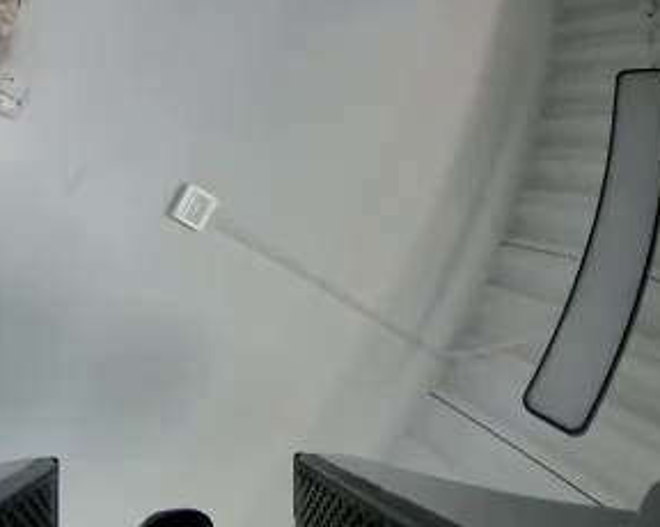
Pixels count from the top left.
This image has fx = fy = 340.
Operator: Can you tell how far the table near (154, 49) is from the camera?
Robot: Estimated at 23.3 inches.
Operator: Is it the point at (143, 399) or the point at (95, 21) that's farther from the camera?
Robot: The farther one is the point at (143, 399).
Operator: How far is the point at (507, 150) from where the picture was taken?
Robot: Depth: 53.4 inches.
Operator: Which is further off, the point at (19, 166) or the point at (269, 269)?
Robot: Looks like the point at (269, 269).
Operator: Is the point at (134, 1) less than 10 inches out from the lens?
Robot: No
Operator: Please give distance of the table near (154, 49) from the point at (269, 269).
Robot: roughly 22.0 inches
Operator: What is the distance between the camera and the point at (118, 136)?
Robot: It's about 22.7 inches away.
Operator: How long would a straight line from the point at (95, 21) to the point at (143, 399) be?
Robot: Roughly 34.2 inches in a straight line.
